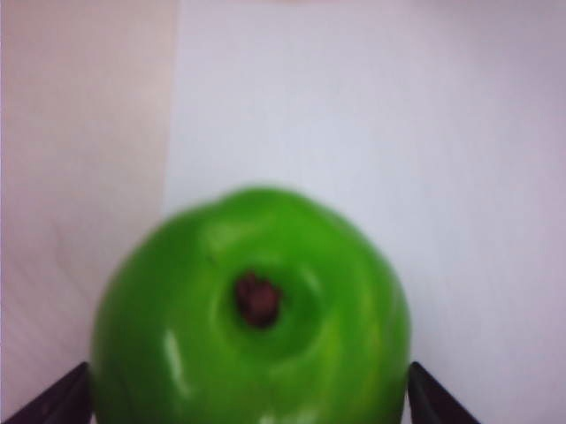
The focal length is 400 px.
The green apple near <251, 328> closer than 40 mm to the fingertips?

yes

